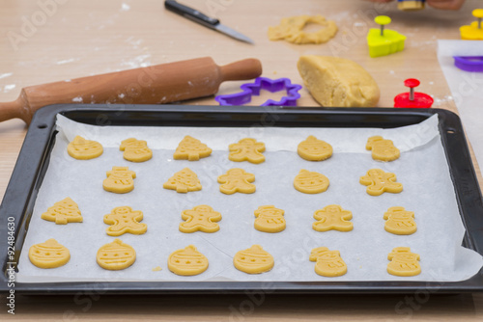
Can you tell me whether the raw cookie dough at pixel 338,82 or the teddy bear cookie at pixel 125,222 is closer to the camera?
The teddy bear cookie.
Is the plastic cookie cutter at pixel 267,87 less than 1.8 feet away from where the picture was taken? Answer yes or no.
No.
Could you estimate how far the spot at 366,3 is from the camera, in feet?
5 feet.
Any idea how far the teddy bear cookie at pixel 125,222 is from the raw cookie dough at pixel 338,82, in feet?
1 foot.
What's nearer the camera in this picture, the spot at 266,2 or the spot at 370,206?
The spot at 370,206.
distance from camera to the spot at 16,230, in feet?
3 feet.
